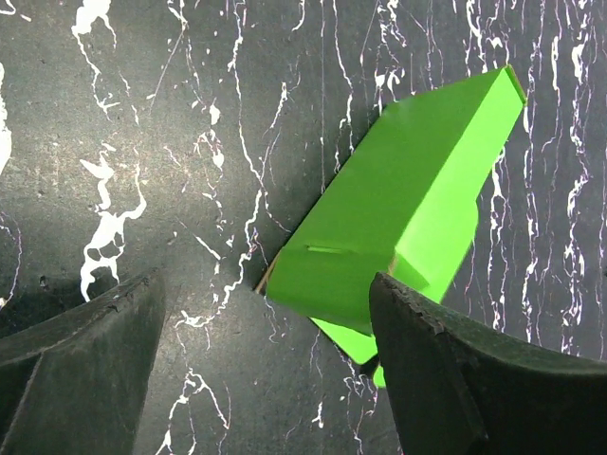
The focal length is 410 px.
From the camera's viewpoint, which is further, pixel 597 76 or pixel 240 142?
pixel 597 76

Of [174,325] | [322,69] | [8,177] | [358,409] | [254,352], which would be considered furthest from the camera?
[358,409]

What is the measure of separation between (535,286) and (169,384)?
1.193 ft

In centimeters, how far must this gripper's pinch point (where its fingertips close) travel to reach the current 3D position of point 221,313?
6.9

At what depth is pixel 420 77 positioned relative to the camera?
29.8cm

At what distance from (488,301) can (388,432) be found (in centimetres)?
14.7

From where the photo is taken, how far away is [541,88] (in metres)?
0.408

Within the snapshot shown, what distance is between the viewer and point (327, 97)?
24.6 centimetres

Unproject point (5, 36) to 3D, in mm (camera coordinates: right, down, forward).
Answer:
(-114, -73, 147)

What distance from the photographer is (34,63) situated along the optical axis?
0.153 metres

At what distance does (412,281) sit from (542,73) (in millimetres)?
343

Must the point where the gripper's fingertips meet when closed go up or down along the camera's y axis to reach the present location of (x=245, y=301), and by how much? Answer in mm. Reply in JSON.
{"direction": "down", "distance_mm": 20}

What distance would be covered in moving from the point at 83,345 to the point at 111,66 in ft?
0.442

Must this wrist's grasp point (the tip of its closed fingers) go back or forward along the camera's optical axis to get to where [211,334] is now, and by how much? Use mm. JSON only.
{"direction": "forward", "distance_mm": 55}

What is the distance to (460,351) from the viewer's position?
8.2cm

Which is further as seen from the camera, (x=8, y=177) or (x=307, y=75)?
(x=307, y=75)

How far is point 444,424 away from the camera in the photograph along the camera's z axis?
0.088m

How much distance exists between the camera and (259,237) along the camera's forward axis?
21.9cm

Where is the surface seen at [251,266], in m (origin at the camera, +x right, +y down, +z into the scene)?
(-0.028, 0.021, 0.217)

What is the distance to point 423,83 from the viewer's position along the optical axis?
0.300m

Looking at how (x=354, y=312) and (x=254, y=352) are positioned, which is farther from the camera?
(x=254, y=352)

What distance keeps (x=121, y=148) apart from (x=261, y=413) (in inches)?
6.13

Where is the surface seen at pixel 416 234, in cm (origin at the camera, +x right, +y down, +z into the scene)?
(4.8, 0.3, 17.8)

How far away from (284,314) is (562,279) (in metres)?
0.358

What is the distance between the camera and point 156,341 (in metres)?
0.136

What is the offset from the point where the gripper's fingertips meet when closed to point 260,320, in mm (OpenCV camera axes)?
(-10, 31, 72)

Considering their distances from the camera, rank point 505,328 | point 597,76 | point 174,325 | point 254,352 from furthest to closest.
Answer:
point 597,76, point 505,328, point 254,352, point 174,325
